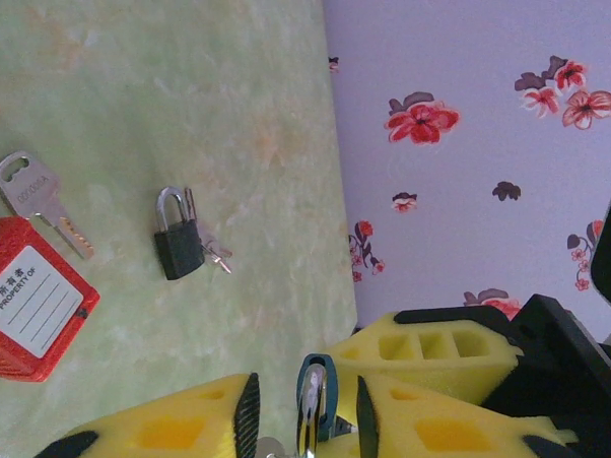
### Are the gripper fingertips closer than 7 cm to the black padlock at (177,239)? (yes/no)
No

